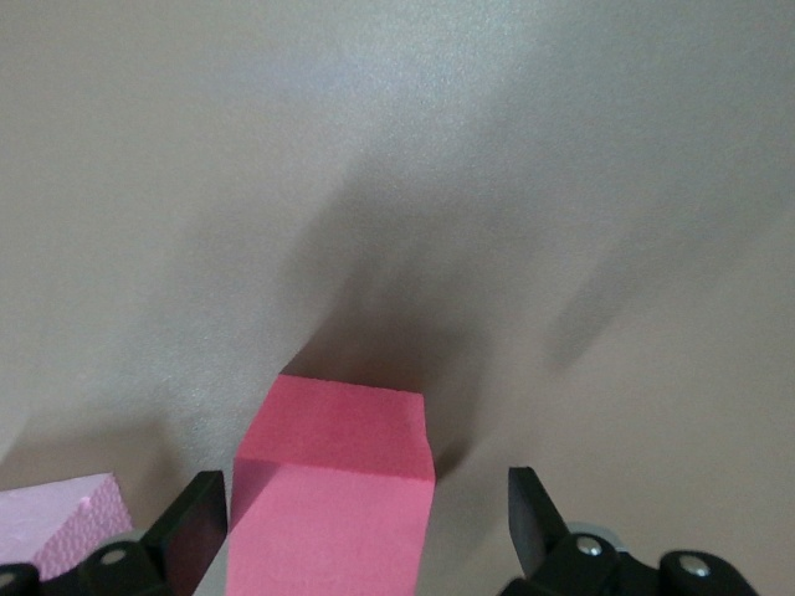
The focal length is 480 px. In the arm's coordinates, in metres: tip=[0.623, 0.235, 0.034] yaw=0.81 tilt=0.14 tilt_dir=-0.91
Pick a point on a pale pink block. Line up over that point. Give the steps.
Pale pink block: at (54, 522)
Going straight down, the gripper lands at: (368, 474)
Gap right in the picture ≈ -0.117 m
Gap up in the picture ≈ -0.023 m
Picture right, in the arm's axes = (cos(yaw), sin(yaw)) = (cos(0.81), sin(0.81)) = (0.689, 0.724)
Picture up, in the arm's axes = (-sin(yaw), cos(yaw)) = (-0.724, 0.689)
Move = gap right × picture right + gap up × picture up = -0.117 × (0.689, 0.724) + (-0.023) × (-0.724, 0.689) = (-0.064, -0.101) m
Target = tip + move = (0.623, 0.235) + (-0.064, -0.101) = (0.559, 0.134) m
Length of the move = √((-0.064)² + (-0.101)²) = 0.120 m
Already lined up (within 0.02 m)? 0.120 ≥ 0.02, so no
